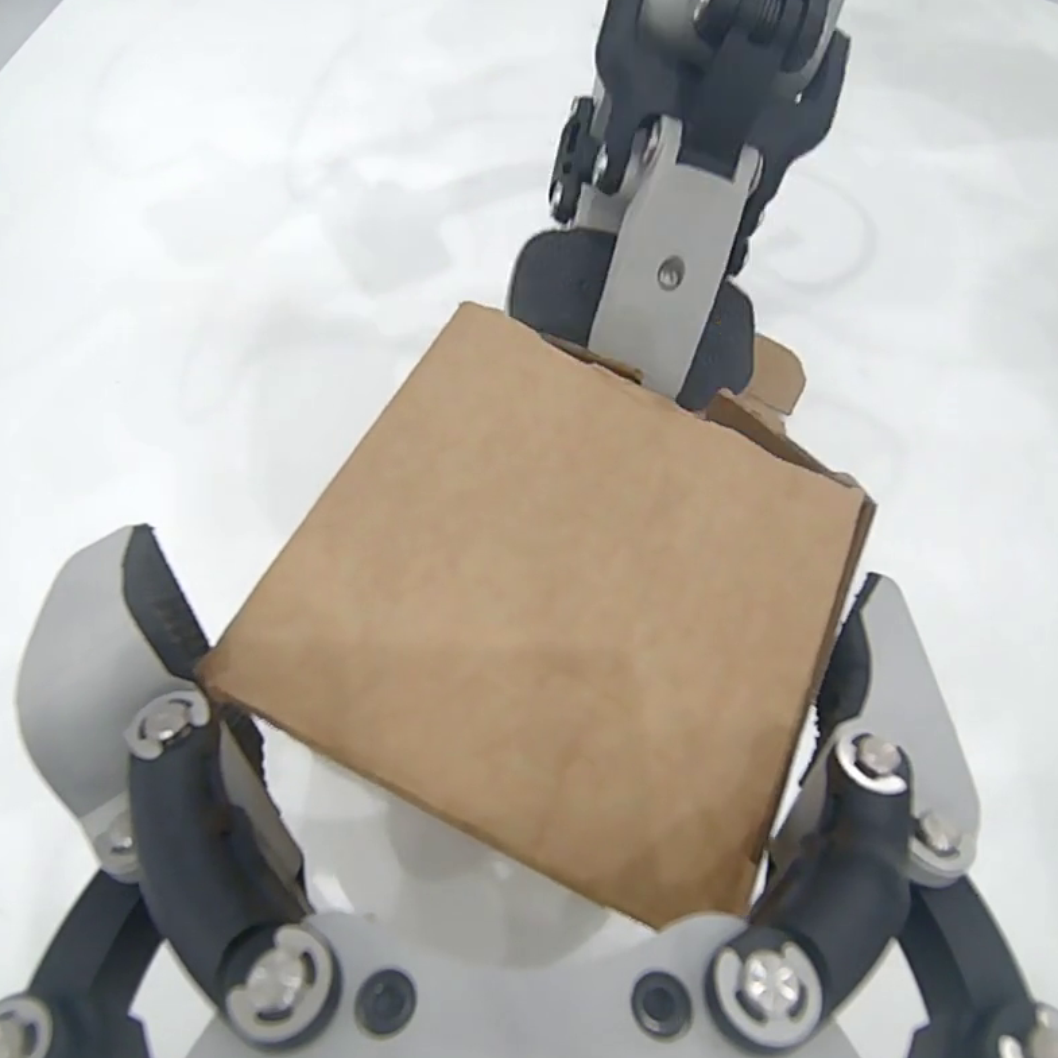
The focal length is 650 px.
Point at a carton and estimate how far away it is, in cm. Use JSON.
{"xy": [545, 634], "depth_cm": 9.4}
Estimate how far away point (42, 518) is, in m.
0.177
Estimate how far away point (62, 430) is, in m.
0.188
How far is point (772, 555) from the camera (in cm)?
10.8
